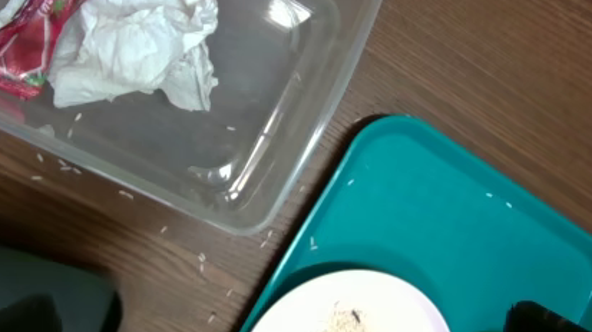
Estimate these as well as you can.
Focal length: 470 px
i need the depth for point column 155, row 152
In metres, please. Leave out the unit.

0.341

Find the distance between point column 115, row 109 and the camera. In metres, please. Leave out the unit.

0.331

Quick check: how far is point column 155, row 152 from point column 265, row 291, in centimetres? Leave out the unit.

13.5

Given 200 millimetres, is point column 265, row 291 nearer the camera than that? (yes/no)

no

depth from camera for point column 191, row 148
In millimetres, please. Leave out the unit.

348

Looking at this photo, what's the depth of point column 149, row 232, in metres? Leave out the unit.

0.347

